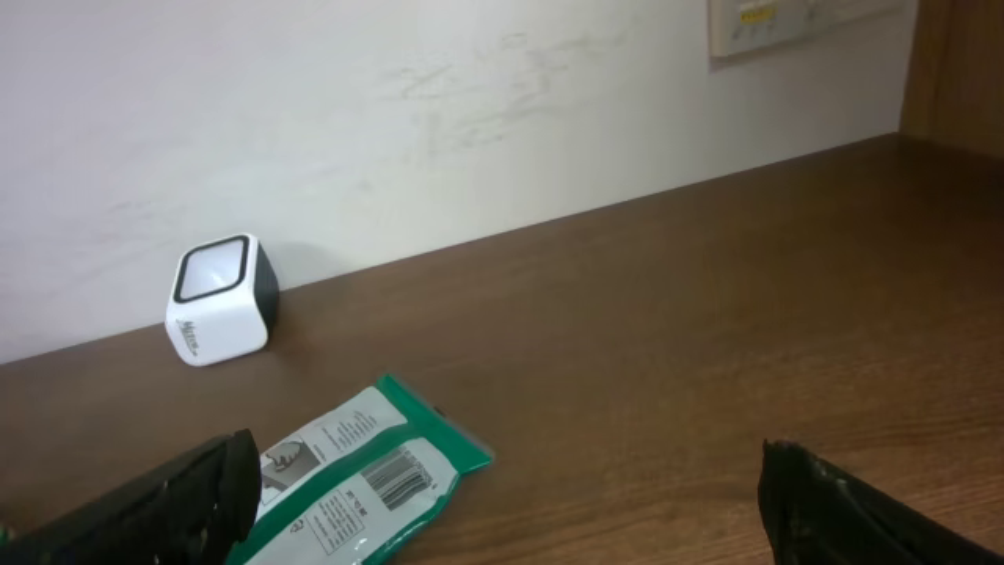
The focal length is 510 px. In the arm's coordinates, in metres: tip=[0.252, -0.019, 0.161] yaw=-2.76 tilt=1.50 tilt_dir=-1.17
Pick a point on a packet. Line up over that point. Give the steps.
Packet: at (361, 473)
Spot straight below the gripper: below the image
Error right in the image ≈ -0.124 m
Error up in the image ≈ 0.150 m
Image right, in the arm's axes = (cos(yaw), sin(yaw)) = (cos(-2.76), sin(-2.76)) = (-0.928, -0.372)
Image up, in the arm's axes = (-sin(yaw), cos(yaw)) = (0.372, -0.928)
Move = error right * image right + error up * image up = -0.124 * (-0.928, -0.372) + 0.150 * (0.372, -0.928) = (0.171, -0.093) m
New position = tip + move = (0.252, -0.019) + (0.171, -0.093) = (0.423, -0.112) m
Distance to move = sqrt(0.171^2 + (-0.093)^2) = 0.195 m
Already lined up (within 0.02 m)? 0.195 >= 0.02, so no
